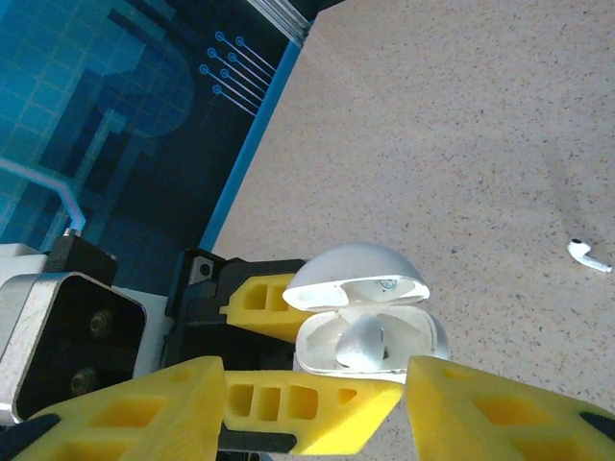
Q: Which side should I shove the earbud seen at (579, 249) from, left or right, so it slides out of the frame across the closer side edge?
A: left
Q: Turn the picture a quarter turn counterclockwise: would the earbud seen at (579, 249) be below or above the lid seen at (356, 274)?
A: above
